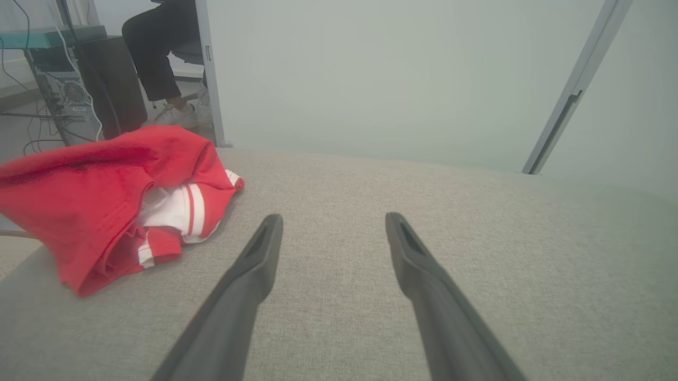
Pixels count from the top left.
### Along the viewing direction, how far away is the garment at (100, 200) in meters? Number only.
0.218

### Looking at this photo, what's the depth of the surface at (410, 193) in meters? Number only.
0.382

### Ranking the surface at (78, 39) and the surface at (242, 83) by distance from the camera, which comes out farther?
surface at (78, 39)

